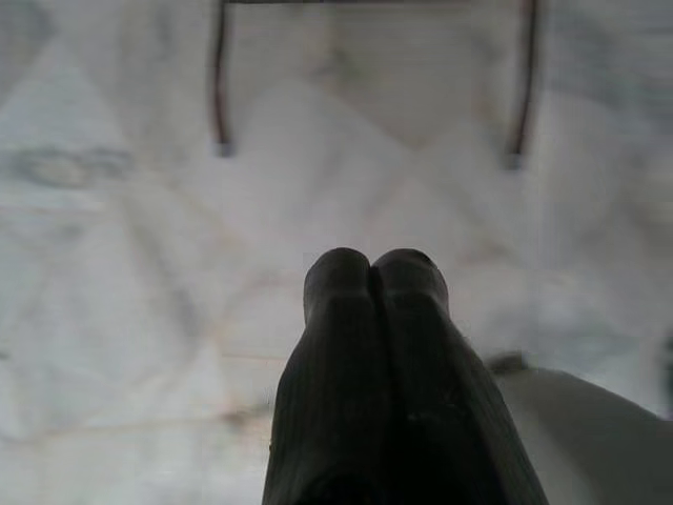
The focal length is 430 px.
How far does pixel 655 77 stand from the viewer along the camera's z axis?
2.318 ft

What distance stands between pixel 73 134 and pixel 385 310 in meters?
0.884

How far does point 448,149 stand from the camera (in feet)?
2.241

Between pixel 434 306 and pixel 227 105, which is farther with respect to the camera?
pixel 227 105

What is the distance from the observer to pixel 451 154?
67.9 cm

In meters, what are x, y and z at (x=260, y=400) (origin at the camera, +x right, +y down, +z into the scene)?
(-0.116, 0.220, 0.644)

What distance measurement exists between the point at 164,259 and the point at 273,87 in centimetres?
34.3

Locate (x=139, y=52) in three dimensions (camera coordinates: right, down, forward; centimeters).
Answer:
(-35.7, -36.2, 77.2)

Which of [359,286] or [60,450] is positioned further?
[60,450]

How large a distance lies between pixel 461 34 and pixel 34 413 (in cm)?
96.9

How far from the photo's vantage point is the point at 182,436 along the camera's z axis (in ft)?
2.186

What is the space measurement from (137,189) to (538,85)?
2.265ft

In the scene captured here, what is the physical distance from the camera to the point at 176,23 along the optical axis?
0.767 m

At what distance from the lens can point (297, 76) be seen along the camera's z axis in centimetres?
73.6

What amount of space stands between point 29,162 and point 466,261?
2.575 ft

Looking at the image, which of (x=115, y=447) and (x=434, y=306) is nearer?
(x=434, y=306)

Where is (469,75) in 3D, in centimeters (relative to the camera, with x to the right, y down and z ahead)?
(21.8, -29.4, 70.8)

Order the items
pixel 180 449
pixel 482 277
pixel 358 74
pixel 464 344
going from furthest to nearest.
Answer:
pixel 358 74 > pixel 180 449 > pixel 482 277 > pixel 464 344

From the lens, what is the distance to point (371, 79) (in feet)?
2.390

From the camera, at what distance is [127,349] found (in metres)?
0.706

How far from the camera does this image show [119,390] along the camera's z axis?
70.3cm

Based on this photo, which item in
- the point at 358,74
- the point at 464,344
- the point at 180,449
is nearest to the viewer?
the point at 464,344

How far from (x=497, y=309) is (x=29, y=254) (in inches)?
31.15
